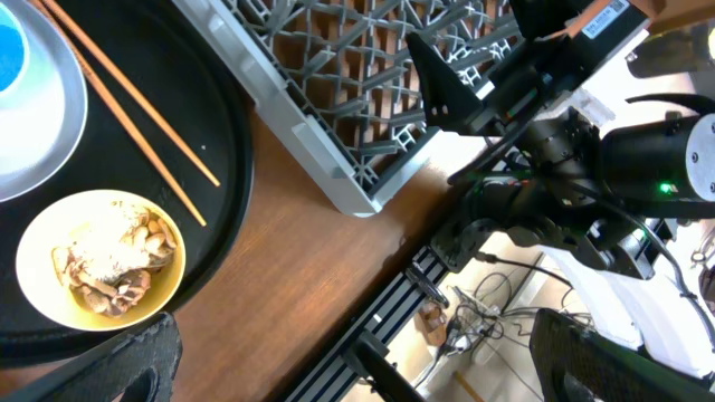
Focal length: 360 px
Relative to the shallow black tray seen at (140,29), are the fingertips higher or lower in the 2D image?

lower

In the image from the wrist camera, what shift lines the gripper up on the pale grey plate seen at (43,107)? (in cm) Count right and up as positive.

(-27.6, 0.8)

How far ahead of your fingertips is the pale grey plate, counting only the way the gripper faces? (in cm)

24.6

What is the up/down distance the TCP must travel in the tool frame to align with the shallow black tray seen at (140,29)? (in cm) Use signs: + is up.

6.9

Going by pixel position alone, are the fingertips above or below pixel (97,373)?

above

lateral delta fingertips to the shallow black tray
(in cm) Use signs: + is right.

-20.5

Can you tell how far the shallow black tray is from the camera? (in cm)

33.7

